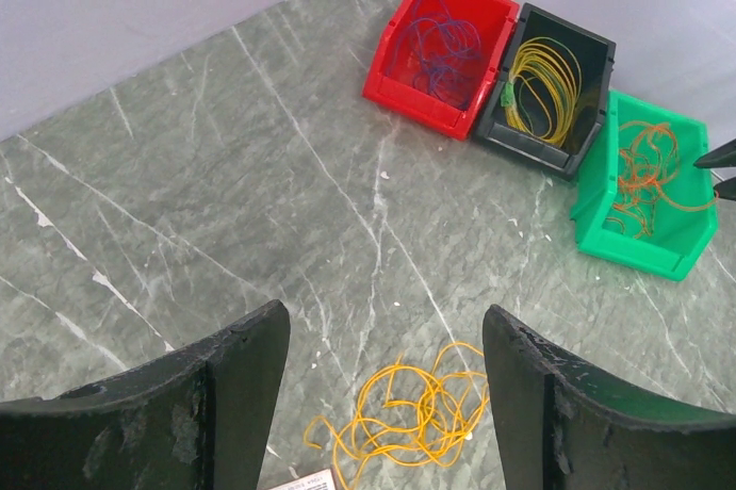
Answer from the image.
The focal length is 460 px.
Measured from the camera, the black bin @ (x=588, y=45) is 0.544m away.
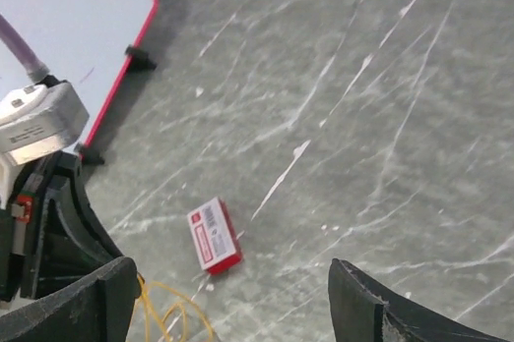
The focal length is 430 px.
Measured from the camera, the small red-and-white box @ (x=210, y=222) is 0.422m away.
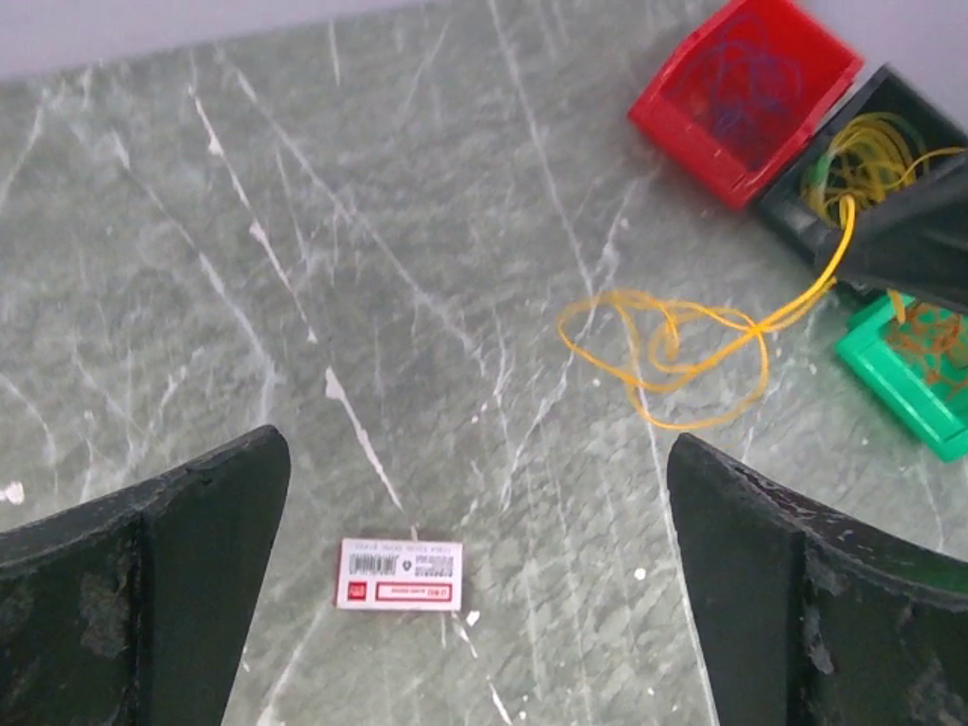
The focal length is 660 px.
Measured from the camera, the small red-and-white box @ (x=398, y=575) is 0.366m away.
